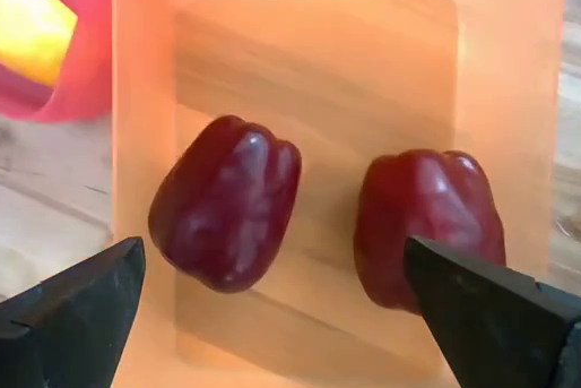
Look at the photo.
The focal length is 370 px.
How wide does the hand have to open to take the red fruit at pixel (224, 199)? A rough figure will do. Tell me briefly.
It's about 0.06 meters across.
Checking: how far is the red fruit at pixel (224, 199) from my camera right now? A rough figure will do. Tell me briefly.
0.17 meters from the camera.
